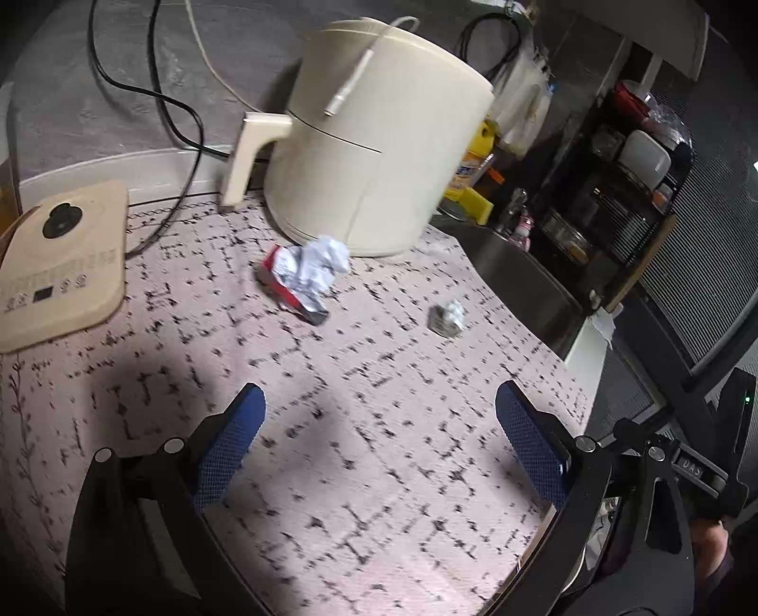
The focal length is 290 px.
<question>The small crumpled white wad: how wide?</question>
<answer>42 mm</answer>
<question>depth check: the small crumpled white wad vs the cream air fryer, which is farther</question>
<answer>The small crumpled white wad</answer>
